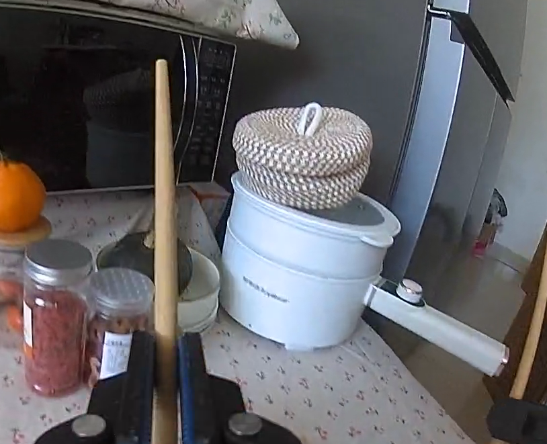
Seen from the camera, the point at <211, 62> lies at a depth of 0.597 m.
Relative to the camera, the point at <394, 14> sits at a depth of 0.625 m.
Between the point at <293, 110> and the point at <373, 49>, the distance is 0.240 m.
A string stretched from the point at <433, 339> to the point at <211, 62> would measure 0.499 m.
